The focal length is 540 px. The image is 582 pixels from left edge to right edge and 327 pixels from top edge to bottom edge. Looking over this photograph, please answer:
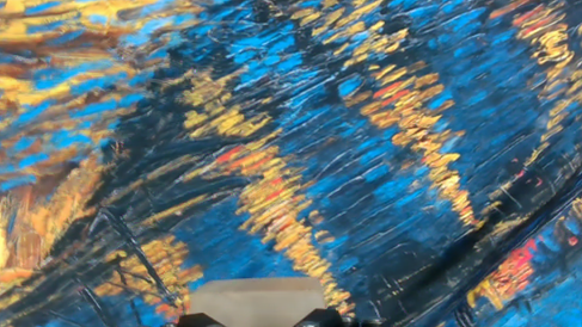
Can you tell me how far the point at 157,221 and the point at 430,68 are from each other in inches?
10.52

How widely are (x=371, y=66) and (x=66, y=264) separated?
11.88 inches

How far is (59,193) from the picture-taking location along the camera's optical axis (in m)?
0.424

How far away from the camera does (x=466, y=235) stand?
486 mm

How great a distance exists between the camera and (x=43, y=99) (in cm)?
42.0

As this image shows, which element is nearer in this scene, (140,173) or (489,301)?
(140,173)

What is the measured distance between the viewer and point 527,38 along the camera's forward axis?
1.606 ft

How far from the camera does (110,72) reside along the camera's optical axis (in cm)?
42.8

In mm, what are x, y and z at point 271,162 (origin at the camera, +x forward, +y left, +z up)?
(455, 16, 1)

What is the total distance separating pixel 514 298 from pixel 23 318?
16.80 inches

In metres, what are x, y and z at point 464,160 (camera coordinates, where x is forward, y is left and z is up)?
(0.485, -0.152, 0.002)

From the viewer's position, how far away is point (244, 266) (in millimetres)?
454

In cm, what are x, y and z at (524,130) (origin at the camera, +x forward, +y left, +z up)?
(49.4, -20.7, 2.9)

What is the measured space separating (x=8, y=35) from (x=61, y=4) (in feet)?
0.154

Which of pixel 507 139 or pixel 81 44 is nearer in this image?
pixel 81 44

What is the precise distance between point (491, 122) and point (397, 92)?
90 millimetres

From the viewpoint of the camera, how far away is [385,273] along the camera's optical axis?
0.478 m

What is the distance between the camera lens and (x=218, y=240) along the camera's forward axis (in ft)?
1.475

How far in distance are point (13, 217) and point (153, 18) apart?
0.636 feet

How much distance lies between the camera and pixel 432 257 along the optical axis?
0.484 metres

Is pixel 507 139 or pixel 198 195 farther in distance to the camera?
pixel 507 139
